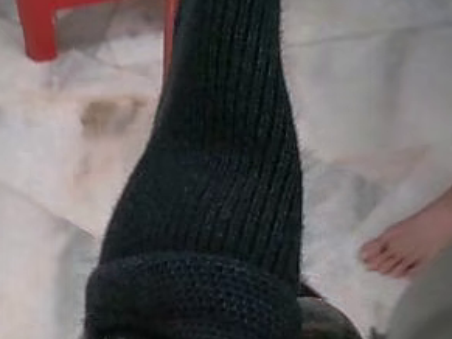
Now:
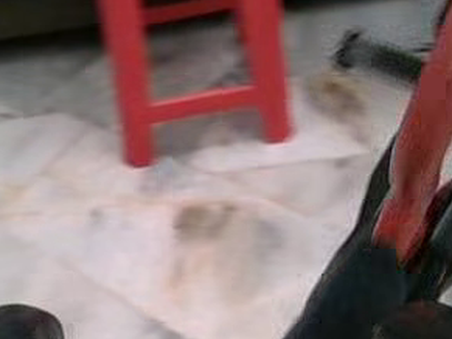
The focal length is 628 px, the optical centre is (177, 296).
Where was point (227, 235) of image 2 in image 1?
[136, 131]
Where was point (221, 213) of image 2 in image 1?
[129, 109]
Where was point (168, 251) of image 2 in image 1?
[75, 148]
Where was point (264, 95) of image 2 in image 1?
out of view
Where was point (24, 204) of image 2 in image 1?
out of view
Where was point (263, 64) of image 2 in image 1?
out of view
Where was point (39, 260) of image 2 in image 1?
out of view
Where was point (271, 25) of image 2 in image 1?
out of view
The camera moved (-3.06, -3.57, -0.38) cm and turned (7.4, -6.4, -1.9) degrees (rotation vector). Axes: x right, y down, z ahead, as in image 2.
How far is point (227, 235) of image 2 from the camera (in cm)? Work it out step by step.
In image 1: (136, 131)
Lens distortion: small
Without the rotation = (136, 131) rotated by (-7.4, 6.4, 1.9) degrees = (210, 215)
Shift in y = 215 - 235 = -20 px
Pixels from centre = 215 - 296 = -81 px
Depth = (focal length * move down - pixels from centre * move ahead) / shift = (628 * (-3.57) - (-81) * (-0.38)) / (-20) = (-2241.96 - 30.78) / (-20) = -2272.74 / (-20) = 113.6 cm
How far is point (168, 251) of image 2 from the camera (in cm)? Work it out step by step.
In image 1: (75, 148)
Lens distortion: small
Without the rotation = (75, 148) rotated by (-7.4, 6.4, 1.9) degrees = (151, 231)
Shift in y = 231 - 251 = -20 px
Pixels from centre = 231 - 296 = -65 px
Depth = (focal length * move down - pixels from centre * move ahead) / shift = (628 * (-3.57) - (-65) * (-0.38)) / (-20) = (-2241.96 - 24.7) / (-20) = -2266.66 / (-20) = 113.3 cm
